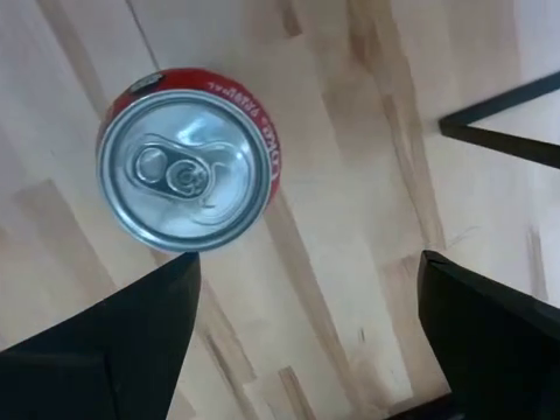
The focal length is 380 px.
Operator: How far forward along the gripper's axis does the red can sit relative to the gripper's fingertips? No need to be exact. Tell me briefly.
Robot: Close to 2 cm.
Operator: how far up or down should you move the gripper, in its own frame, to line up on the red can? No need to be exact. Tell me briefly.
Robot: A correction of 3 cm up.
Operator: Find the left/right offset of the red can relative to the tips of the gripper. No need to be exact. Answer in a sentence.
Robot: It's 4 cm to the left.
